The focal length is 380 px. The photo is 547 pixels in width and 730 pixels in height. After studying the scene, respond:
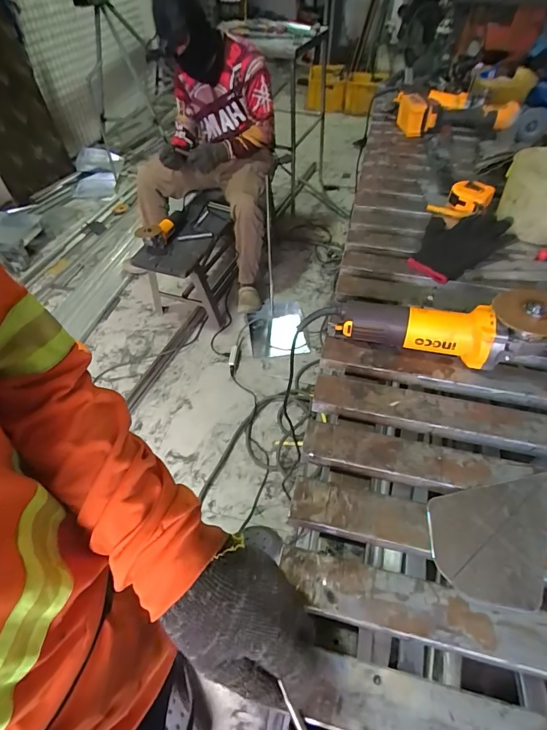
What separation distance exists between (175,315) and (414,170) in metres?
1.244

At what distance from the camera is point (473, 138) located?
104.3 cm

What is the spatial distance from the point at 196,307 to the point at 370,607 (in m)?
1.623

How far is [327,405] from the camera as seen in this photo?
0.505 m

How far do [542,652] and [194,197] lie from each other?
6.281ft

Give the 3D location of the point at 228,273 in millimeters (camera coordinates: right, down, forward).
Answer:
(-238, -484, 2022)

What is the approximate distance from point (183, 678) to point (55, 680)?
887 mm

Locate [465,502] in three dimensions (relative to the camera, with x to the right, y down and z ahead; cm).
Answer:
(20.5, 14.8, 41.0)

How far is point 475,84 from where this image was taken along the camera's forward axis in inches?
43.72

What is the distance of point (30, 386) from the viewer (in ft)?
0.920

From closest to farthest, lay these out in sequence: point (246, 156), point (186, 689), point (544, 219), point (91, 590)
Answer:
1. point (91, 590)
2. point (544, 219)
3. point (186, 689)
4. point (246, 156)

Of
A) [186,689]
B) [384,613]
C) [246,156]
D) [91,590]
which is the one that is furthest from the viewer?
[246,156]

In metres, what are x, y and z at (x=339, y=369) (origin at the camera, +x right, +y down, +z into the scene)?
(0.095, 0.007, 0.554)

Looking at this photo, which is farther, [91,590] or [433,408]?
[433,408]

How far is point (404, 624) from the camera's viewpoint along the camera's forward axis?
0.345 m

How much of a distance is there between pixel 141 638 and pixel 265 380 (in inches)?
49.83

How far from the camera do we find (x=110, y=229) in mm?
2365

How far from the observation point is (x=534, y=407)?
0.513 metres

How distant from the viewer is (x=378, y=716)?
0.307 metres

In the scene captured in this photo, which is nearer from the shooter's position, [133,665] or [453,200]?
[133,665]

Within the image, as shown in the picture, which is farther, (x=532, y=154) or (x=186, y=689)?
(x=186, y=689)

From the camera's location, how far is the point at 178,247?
5.140ft

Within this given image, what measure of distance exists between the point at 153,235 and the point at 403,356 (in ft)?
4.024
